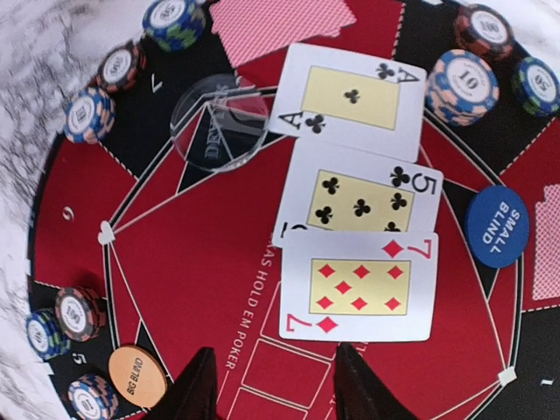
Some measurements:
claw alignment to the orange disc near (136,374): Left by 3.7 inches; down by 3.6 inches.
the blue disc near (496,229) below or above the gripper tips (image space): Above.
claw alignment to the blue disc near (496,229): Right by 5.1 inches; up by 0.5 inches.
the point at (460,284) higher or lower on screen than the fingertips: Higher.
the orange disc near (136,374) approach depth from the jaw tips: 1.7 inches.
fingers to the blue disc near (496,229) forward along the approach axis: 2.4 inches.
